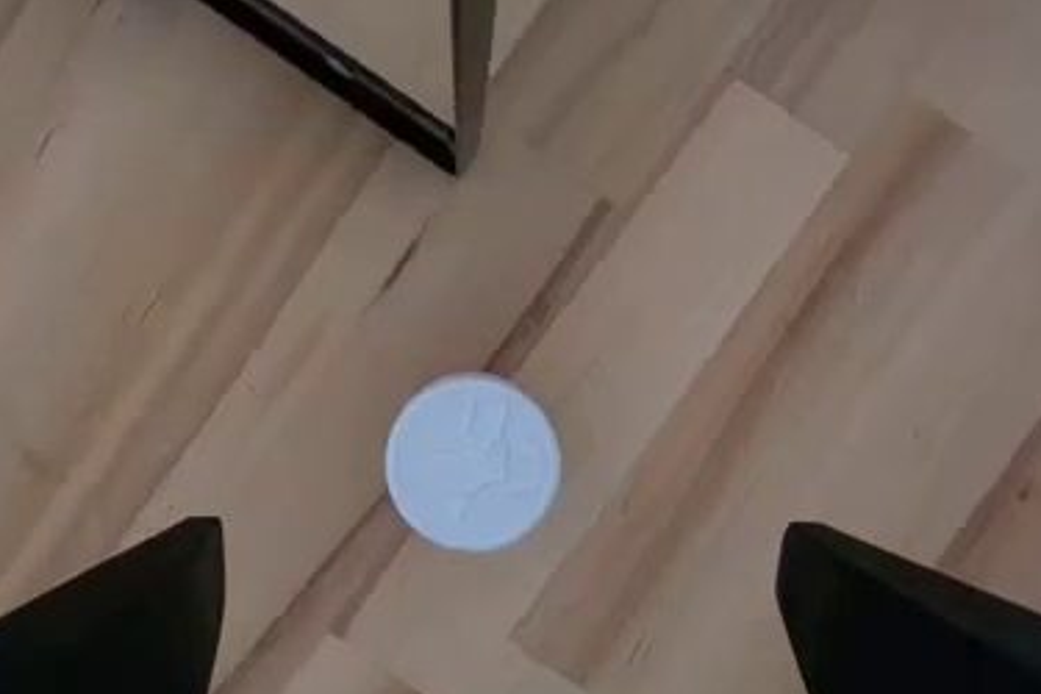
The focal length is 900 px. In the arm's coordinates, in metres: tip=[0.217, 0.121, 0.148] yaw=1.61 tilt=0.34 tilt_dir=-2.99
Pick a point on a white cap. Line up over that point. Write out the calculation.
White cap: at (473, 456)
Going straight down, the gripper lands at: (503, 499)
Offset right in the image ≈ -0.006 m
Offset up in the image ≈ 0.009 m
Image right, in the arm's axes = (cos(yaw), sin(yaw)) = (cos(1.61), sin(1.61)) = (-0.039, 0.999)
Image up, in the arm's axes = (-sin(yaw), cos(yaw)) = (-0.999, -0.039)
Move = offset right × image right + offset up × image up = -0.006 × (-0.039, 0.999) + 0.009 × (-0.999, -0.039) = (-0.009, -0.006) m
Goal = tip + move = (0.217, 0.121) + (-0.009, -0.006) = (0.208, 0.115) m
Length of the move = √((-0.009)² + (-0.006)²) = 0.011 m
Lined up to begin with (within 0.02 m)? 0.011 < 0.02, so yes
